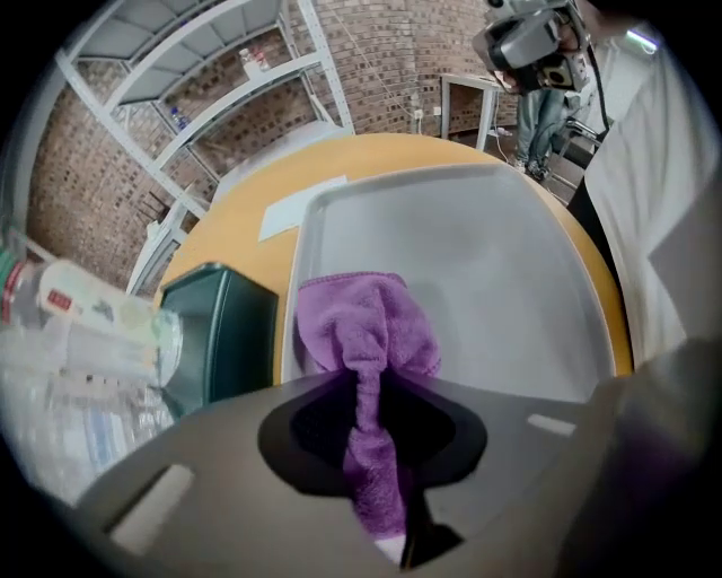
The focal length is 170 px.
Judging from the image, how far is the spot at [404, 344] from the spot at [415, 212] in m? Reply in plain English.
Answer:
The distance is about 0.129 m.
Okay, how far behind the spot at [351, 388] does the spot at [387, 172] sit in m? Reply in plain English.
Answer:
It's 0.137 m deeper.
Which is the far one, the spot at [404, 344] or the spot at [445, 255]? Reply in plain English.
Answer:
The spot at [445, 255] is further.
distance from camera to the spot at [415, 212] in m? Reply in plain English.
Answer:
I'd say 0.162 m.
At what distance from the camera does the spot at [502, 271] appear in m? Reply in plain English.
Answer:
Roughly 0.119 m from the viewpoint.
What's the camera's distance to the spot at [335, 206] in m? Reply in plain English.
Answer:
Roughly 0.193 m from the viewpoint.
